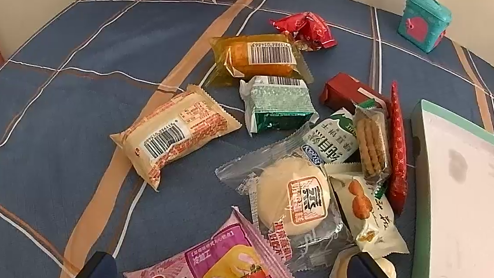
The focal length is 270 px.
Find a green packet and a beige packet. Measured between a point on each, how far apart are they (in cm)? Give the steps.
Green packet: at (275, 102), depth ≈ 24.2 cm
Beige packet: at (191, 118), depth ≈ 22.4 cm
Difference in the image plane ≈ 7.6 cm
Depth difference = 24.2 - 22.4 = 1.8 cm
Distance = √(difference in the image plane² + depth difference²) = √(7.6² + 1.8²) = 7.8 cm
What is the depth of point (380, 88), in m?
0.288
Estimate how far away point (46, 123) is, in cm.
27.1
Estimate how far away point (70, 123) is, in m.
0.269
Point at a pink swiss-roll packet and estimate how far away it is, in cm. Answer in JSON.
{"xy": [230, 272], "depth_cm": 14.9}
